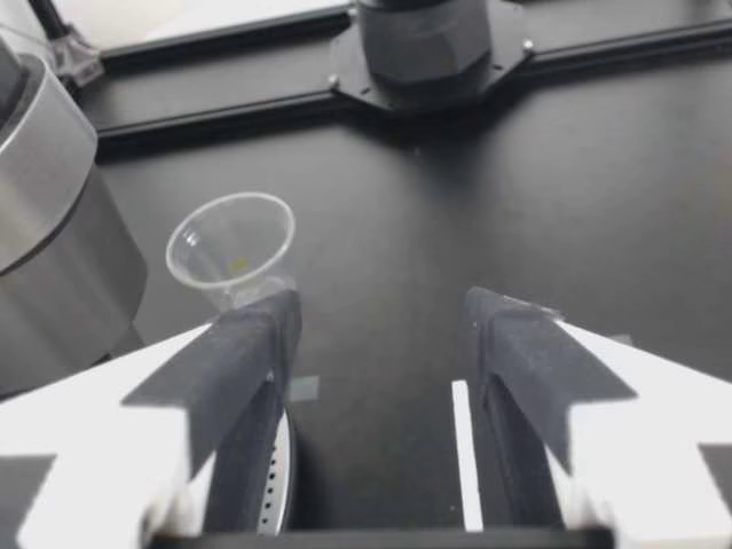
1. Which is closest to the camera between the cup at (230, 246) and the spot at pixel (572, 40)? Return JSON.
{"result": "cup at (230, 246)"}
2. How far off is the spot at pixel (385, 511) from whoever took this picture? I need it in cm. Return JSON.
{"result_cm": 43.3}
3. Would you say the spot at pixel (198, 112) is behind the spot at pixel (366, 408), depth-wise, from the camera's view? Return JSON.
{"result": true}
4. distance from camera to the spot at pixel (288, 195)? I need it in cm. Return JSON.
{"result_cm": 64.0}
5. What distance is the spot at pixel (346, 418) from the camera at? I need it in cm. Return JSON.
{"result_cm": 48.0}
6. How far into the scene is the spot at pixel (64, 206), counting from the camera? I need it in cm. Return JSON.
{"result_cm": 25.7}
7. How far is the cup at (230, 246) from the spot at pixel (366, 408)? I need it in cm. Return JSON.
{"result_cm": 17.1}
